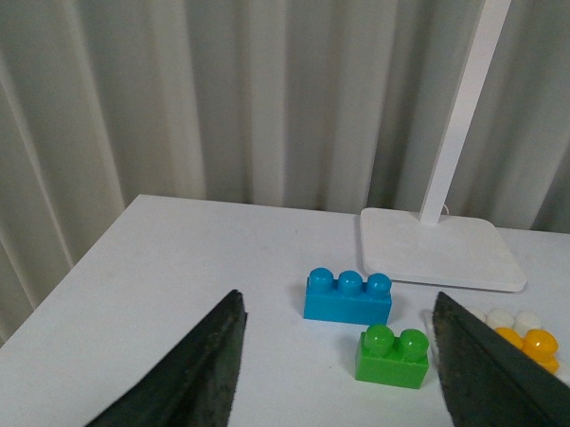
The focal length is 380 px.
> how much do i slide the jaws over and up or down so they're lined up on the green two-stud plastic brick near (388,360)
Give it in inches. Use a full sentence.
Centering the claw on the green two-stud plastic brick near (388,360) means moving it 2.9 inches right and 8.3 inches down.
> The longer blue three-stud plastic brick near (348,300) on the left side of the tool?
no
> Please estimate how far the longer blue three-stud plastic brick near (348,300) lies ahead of the gripper tips along its pointing axis. Give it in inches. Use a full sentence.
In the pointing direction, the distance still to close between the jaws and the longer blue three-stud plastic brick near (348,300) is 9.6 inches.
> Tell me whether the jaws would still fall short of the green two-stud plastic brick near (388,360) once pushed 10 inches along their axis.
no
